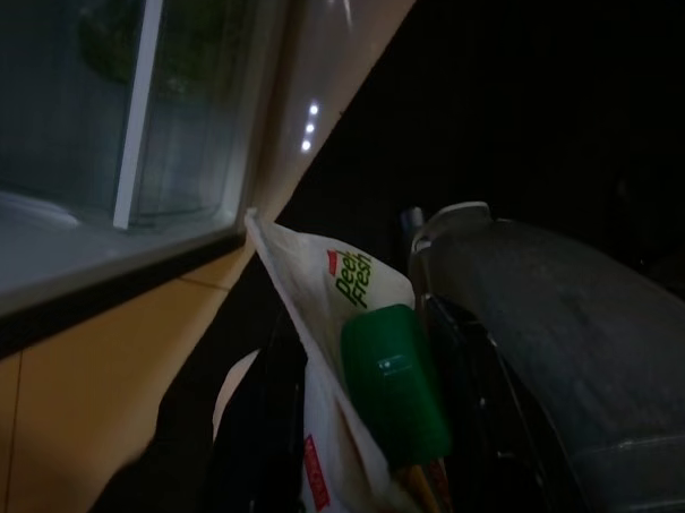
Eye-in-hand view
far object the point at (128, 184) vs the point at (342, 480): the point at (128, 184)
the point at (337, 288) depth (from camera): 11 cm
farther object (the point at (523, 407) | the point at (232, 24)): the point at (232, 24)
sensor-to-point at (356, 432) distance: 7 cm
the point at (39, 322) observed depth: 28 cm
